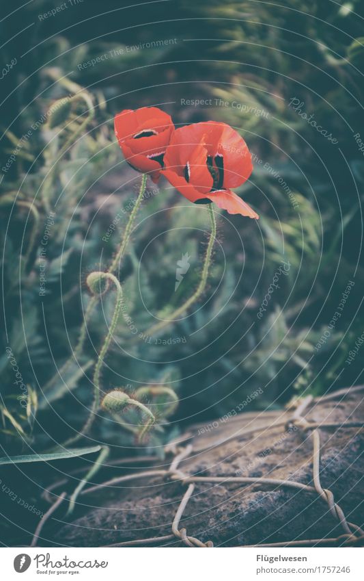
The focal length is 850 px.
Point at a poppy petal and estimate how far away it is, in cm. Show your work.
Location: (231, 203)
Opposite edges: (208, 194), (258, 215)
Size in pixels = sqrt((258 - 208)^2 + (215 - 194)^2) = 54 px
Real size: about 3.7 cm
Depth = focal length * real size / size in pixels = 850 * 3.7 / 54 = 58.2 cm
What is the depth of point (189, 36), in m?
0.785
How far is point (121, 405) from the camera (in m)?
0.596
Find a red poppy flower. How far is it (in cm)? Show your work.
Location: (209, 165)
Opposite edges: (176, 129), (257, 217)
Size in pixels = sqrt((257 - 176)^2 + (217 - 129)^2) = 120 px
Real size: about 8.4 cm
Depth = focal length * real size / size in pixels = 850 * 8.4 / 120 = 59.5 cm
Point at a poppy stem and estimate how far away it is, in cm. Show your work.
Location: (95, 297)
Opposite edges: (46, 389), (146, 176)
Size in pixels = sqrt((146 - 46)^2 + (389 - 176)^2) = 235 px
Real size: about 17.3 cm
Depth = focal length * real size / size in pixels = 850 * 17.3 / 235 = 62.6 cm
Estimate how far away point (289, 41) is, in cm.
75.6
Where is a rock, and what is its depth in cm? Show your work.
Location: (240, 499)
Opposite edges: (57, 532), (360, 450)
Size in pixels = sqrt((360 - 57)^2 + (532 - 450)^2) = 314 px
Real size: about 22.4 cm
Depth = focal length * real size / size in pixels = 850 * 22.4 / 314 = 60.6 cm
